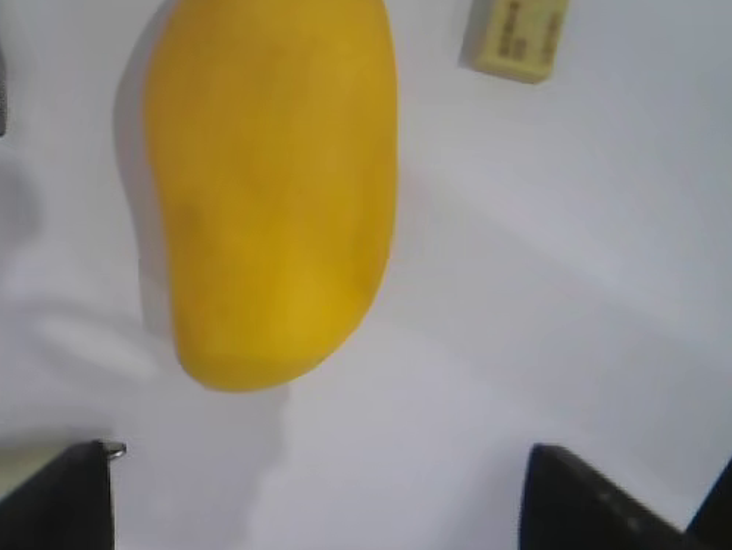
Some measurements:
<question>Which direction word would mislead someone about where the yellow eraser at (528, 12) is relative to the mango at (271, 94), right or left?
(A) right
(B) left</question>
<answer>(B) left</answer>
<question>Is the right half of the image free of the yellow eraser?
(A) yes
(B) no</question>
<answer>(B) no</answer>
